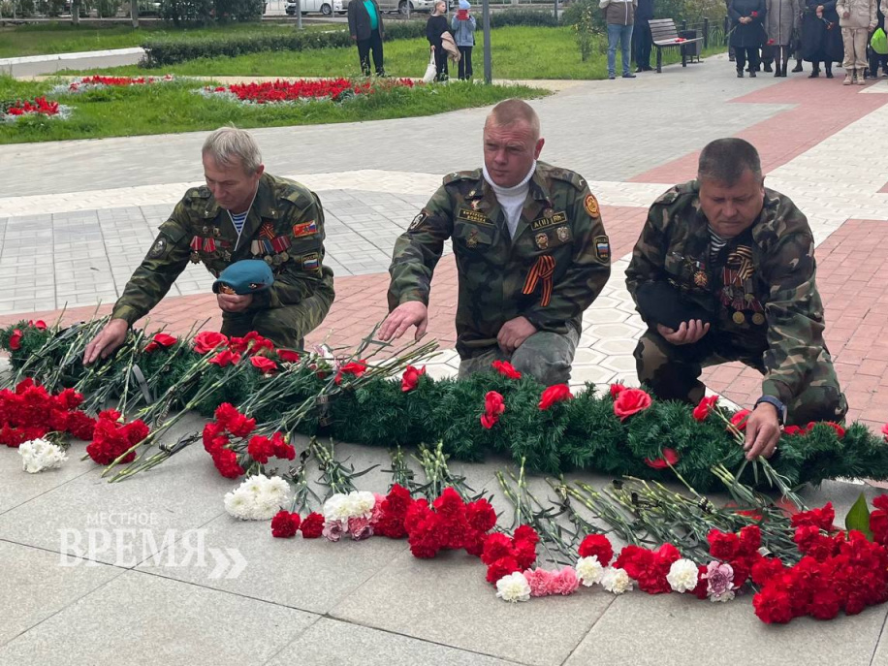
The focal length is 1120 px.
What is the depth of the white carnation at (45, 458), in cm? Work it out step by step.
Edges: (21, 460), (65, 450)
True size ≈ 15.7 cm
Apparent size = sqrt((65 - 21)^2 + (460 - 450)^2) = 45 px
Distance from the camera = focal length * true size / apparent size = 1120 * 15.7 / 45 = 390.8 cm
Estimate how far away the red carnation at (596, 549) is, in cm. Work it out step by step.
Edges: (581, 541), (613, 554)
True size ≈ 9.4 cm
Apparent size = sqrt((613 - 581)^2 + (554 - 541)^2) = 35 px
Distance from the camera = focal length * true size / apparent size = 1120 * 9.4 / 35 = 300.8 cm
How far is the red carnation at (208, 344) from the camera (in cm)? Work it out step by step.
Edges: (194, 350), (222, 333)
True size ≈ 12.5 cm
Apparent size = sqrt((222 - 194)^2 + (350 - 333)^2) = 33 px
Distance from the camera = focal length * true size / apparent size = 1120 * 12.5 / 33 = 424.2 cm
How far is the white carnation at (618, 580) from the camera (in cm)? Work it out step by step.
Edges: (599, 580), (632, 580)
True size ≈ 8.6 cm
Apparent size = 632 - 599 = 33 px
Distance from the camera = focal length * true size / apparent size = 1120 * 8.6 / 33 = 291.9 cm
